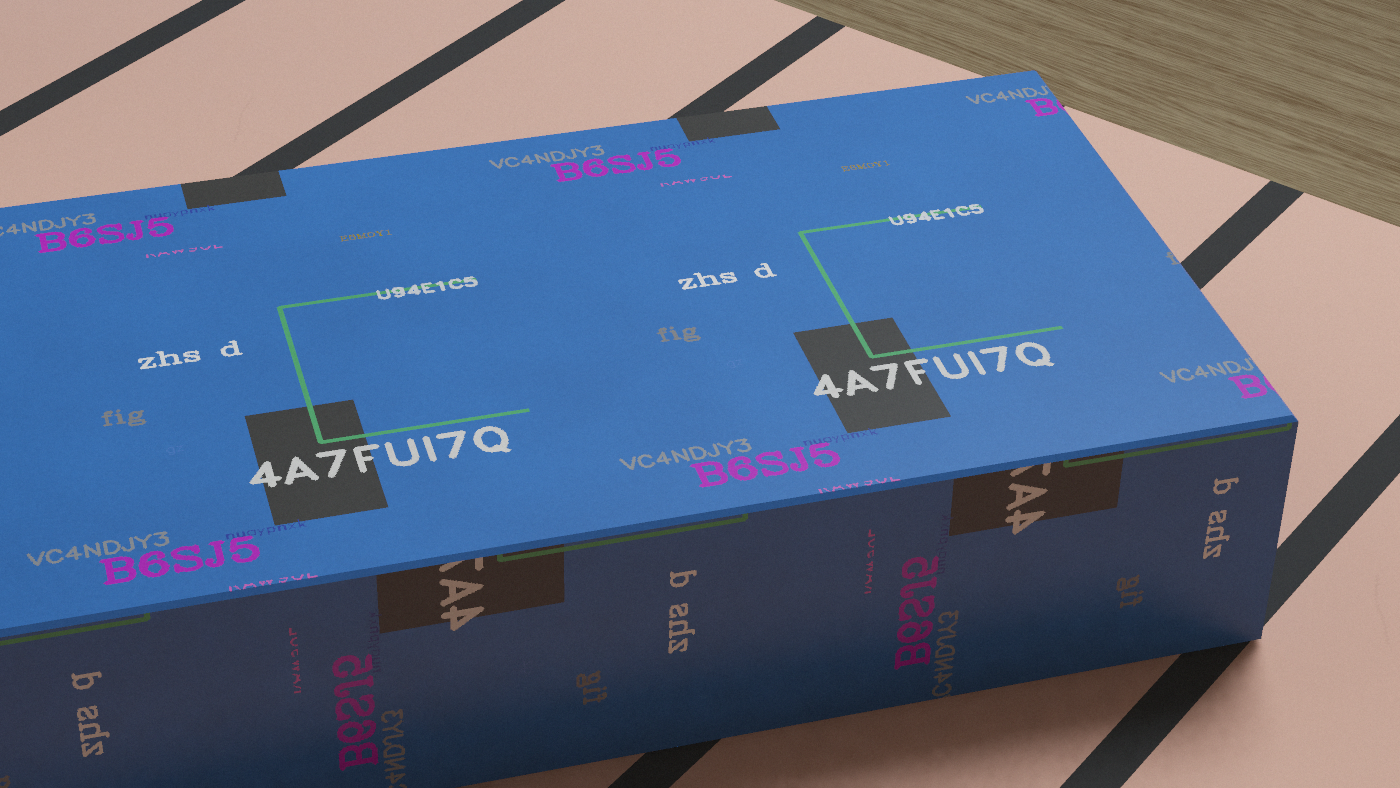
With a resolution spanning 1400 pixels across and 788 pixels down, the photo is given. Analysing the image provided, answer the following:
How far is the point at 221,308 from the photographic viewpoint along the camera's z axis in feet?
1.54

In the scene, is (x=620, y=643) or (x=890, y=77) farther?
(x=890, y=77)

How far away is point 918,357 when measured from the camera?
46.2 cm

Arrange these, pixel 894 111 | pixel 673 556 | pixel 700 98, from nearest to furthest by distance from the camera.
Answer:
1. pixel 673 556
2. pixel 894 111
3. pixel 700 98

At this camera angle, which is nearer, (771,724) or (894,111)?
(771,724)

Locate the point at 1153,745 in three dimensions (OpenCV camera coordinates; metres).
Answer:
(0.070, 0.054, 0.458)

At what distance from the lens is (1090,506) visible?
1.474 feet

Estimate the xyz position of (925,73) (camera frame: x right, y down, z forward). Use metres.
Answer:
(0.047, -0.067, 0.623)

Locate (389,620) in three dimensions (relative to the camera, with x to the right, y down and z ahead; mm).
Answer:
(-44, 32, 423)

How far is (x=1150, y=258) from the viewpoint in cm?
48.5

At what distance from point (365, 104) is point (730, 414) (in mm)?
187

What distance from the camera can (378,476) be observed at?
43.5 centimetres

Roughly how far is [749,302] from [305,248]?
0.241 feet

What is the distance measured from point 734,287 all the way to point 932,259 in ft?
0.11

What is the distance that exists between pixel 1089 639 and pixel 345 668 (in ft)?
0.39

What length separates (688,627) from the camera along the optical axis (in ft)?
1.45

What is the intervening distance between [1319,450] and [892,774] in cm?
11.5

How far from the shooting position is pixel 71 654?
41.1cm

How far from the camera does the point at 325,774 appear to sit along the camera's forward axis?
0.44m

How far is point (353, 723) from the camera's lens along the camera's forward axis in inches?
17.04

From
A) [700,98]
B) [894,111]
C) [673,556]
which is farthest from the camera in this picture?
[700,98]

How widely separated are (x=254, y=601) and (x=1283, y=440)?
15.8 cm
